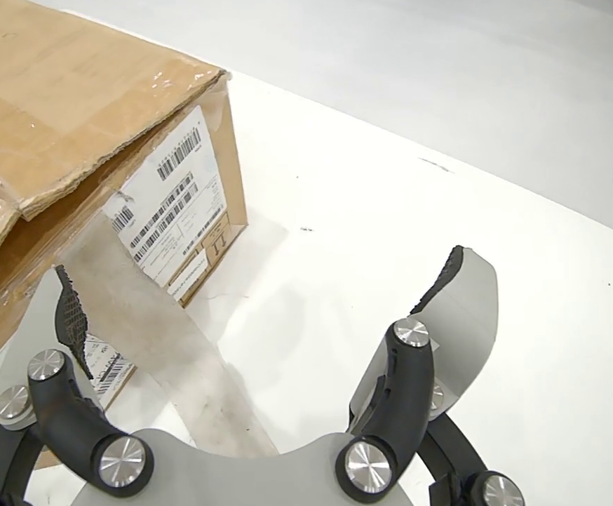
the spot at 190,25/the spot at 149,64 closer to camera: the spot at 149,64
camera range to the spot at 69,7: 162.3 cm
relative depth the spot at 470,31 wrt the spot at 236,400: 132.7 cm
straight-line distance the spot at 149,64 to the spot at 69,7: 232.6 cm
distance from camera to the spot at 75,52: 15.6 cm
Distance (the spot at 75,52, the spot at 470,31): 190.5 cm
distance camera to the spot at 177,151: 16.1 cm
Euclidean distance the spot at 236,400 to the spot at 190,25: 187.7 cm
